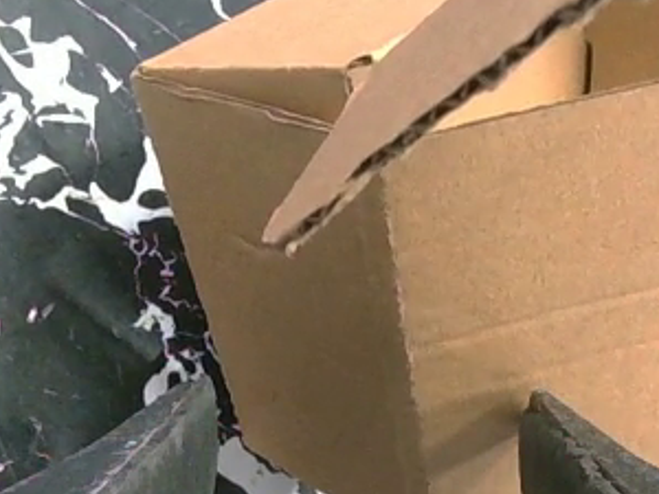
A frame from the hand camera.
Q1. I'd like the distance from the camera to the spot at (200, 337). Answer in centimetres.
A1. Roughly 19.7 centimetres from the viewpoint.

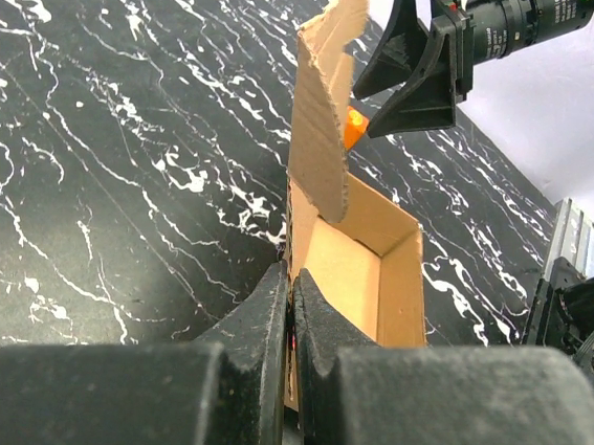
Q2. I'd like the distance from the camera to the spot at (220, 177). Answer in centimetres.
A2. Roughly 33.5 centimetres from the viewpoint.

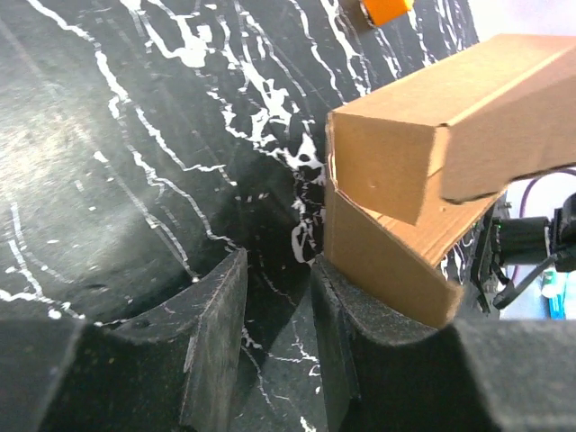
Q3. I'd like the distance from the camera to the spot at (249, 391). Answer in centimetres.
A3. Roughly 16.0 centimetres from the viewpoint.

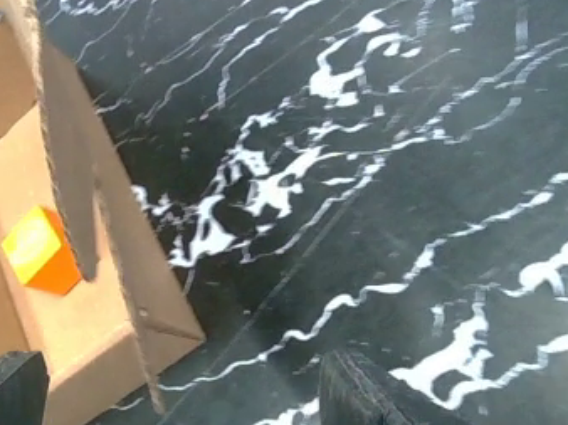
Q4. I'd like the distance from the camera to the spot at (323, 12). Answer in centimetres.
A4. Roughly 30.6 centimetres from the viewpoint.

